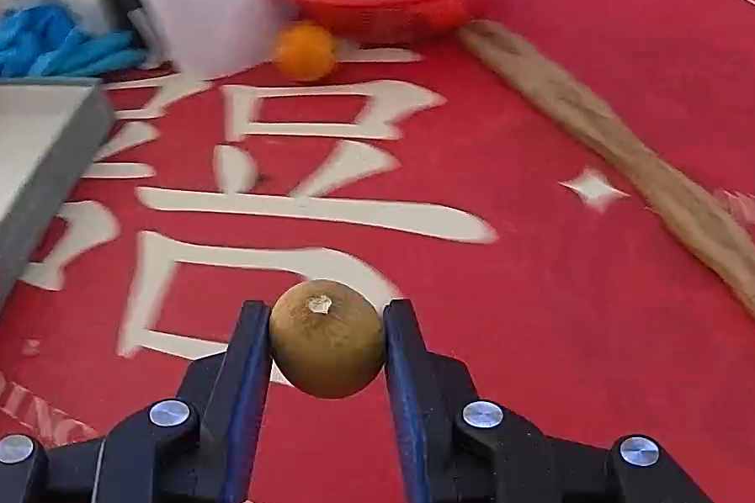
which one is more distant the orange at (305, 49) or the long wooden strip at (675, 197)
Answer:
the orange
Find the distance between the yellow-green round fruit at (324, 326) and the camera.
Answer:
10.4 cm
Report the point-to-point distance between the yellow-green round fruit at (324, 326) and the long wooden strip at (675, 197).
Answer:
18.7 cm
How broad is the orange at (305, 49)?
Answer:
3.5 cm
